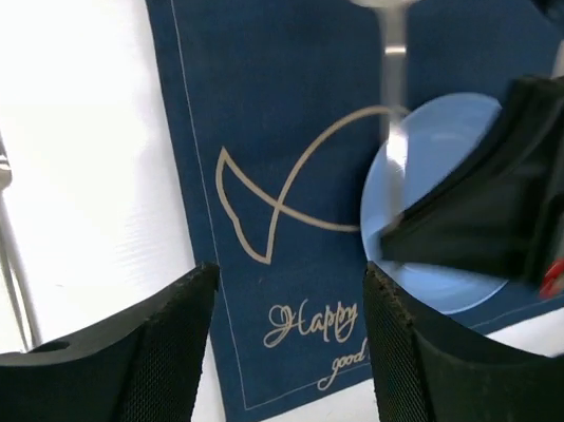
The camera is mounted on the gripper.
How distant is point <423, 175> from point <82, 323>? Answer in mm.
305 millimetres
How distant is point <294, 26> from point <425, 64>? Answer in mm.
122 millimetres
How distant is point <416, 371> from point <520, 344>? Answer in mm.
468 millimetres
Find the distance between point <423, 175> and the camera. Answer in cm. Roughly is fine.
37 centimetres
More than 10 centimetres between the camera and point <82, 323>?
Yes
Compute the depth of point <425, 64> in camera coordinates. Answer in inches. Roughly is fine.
14 inches
